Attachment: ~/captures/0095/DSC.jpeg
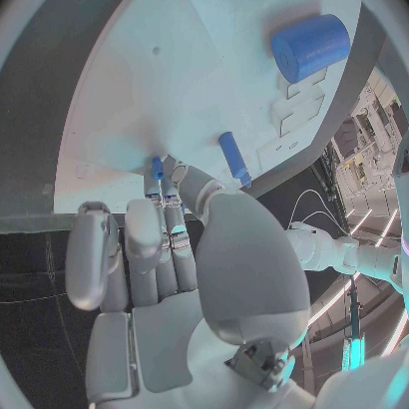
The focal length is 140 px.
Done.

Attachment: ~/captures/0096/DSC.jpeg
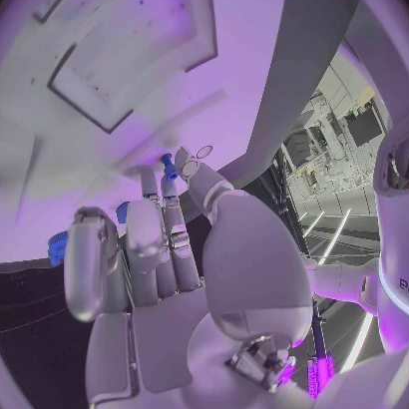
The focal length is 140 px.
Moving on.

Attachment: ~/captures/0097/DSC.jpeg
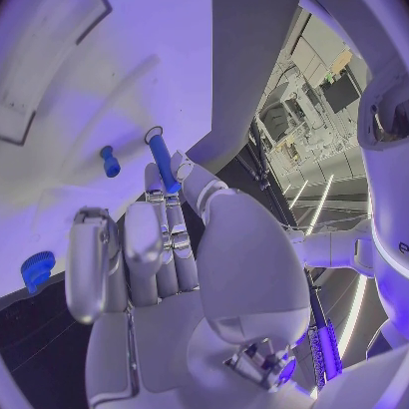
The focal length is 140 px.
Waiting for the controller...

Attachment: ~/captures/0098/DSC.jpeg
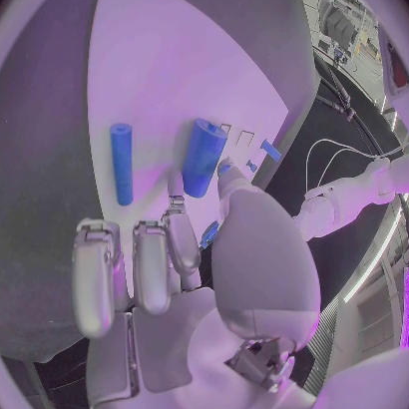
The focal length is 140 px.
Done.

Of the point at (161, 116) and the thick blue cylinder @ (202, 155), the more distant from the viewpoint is the thick blue cylinder @ (202, 155).
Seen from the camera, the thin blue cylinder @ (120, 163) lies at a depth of three inches.
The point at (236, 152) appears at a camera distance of seven inches.
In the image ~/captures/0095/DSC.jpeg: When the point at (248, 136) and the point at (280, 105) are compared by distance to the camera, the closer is the point at (280, 105).
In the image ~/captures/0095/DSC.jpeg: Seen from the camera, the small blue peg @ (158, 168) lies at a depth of five inches.
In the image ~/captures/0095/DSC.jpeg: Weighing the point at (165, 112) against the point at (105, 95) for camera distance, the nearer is the point at (105, 95).
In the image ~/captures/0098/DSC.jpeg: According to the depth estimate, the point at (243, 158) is nine inches from the camera.
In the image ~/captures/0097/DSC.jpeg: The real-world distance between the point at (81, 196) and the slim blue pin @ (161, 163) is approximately four inches.
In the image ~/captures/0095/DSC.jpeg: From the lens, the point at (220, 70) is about three inches away.
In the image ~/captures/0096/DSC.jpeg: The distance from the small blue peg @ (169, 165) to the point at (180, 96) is two inches.
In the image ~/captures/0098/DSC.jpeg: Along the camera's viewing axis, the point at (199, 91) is four inches out.
